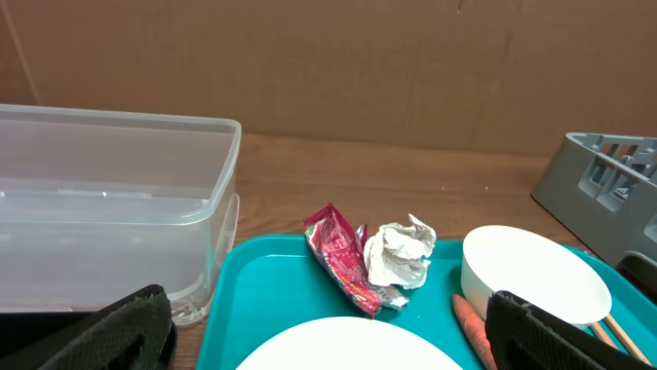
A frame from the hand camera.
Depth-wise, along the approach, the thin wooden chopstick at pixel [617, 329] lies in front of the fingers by 137 mm.
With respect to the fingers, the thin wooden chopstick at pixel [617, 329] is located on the right.
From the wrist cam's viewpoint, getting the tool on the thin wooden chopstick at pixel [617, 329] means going down.
